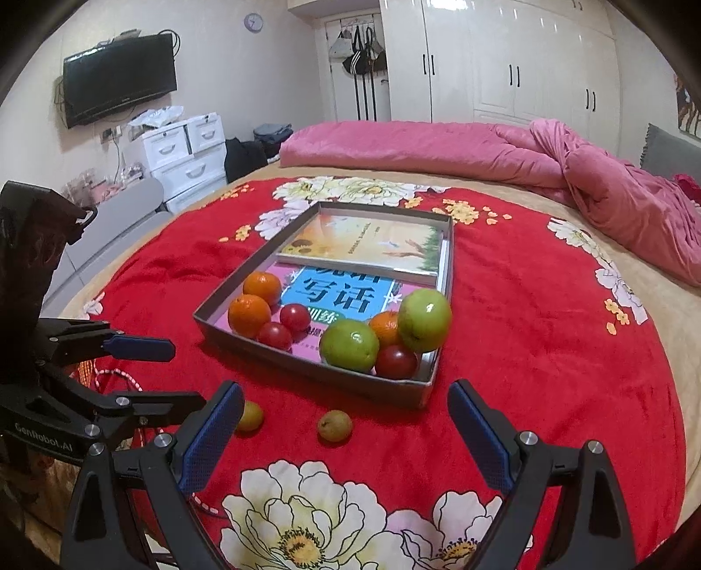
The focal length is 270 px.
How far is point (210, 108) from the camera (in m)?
1.412
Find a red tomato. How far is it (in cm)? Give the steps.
Position in the image: (274, 335)
Edge pixels: (260, 329), (292, 341)
Apparent size = √((292 − 260)² + (341 − 329)²) = 34 px
Actual size ≈ 2.9 cm
Distance from the camera = focal length × actual size / apparent size = 270 × 2.9 / 34 = 23.0 cm
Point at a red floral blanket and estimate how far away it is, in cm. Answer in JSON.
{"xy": [558, 345], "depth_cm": 20.6}
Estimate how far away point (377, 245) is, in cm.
34.7
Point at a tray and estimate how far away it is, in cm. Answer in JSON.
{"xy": [412, 393], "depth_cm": 17.2}
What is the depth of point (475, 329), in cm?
23.4
